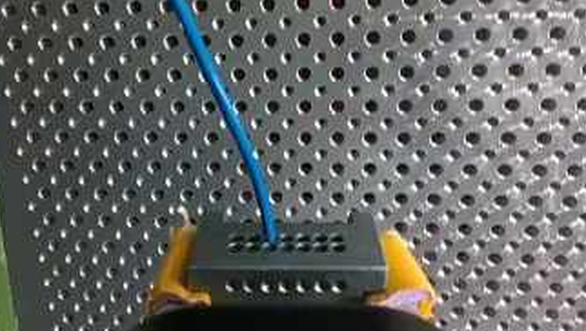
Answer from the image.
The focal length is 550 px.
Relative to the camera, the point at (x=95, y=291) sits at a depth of 39.9 cm.
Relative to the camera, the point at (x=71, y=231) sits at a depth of 38.3 cm.
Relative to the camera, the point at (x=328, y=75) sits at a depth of 32.9 cm.
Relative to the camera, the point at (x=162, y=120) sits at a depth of 35.1 cm.
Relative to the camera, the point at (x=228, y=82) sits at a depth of 33.6 cm.
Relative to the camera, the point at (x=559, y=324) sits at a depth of 37.1 cm.
